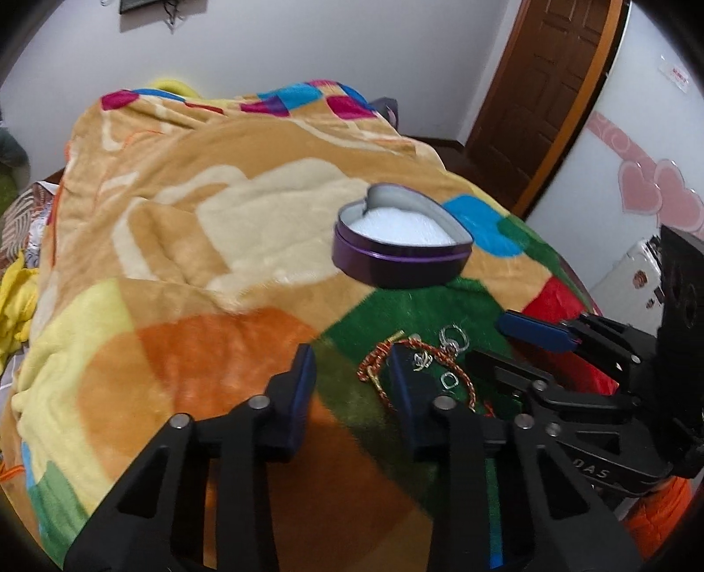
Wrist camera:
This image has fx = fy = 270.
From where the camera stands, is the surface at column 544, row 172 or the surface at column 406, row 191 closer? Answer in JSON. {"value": "surface at column 406, row 191"}
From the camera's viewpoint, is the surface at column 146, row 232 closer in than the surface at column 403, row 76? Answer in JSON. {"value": true}
